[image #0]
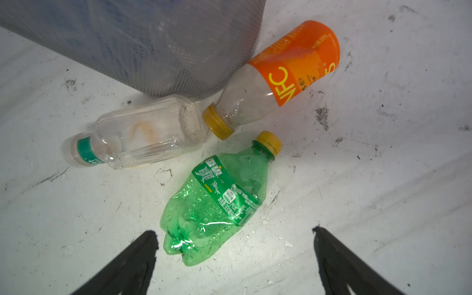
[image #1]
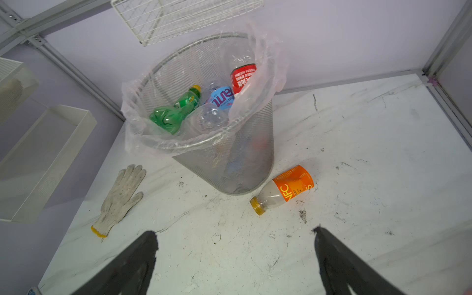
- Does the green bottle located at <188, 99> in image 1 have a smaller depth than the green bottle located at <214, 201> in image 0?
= No.
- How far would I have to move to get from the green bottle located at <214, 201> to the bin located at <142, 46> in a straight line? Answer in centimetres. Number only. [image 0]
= 13.6
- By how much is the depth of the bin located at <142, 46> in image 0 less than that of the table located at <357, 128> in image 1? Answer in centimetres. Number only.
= 33.9
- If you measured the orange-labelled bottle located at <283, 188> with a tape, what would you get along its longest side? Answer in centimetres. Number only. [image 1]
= 14.7
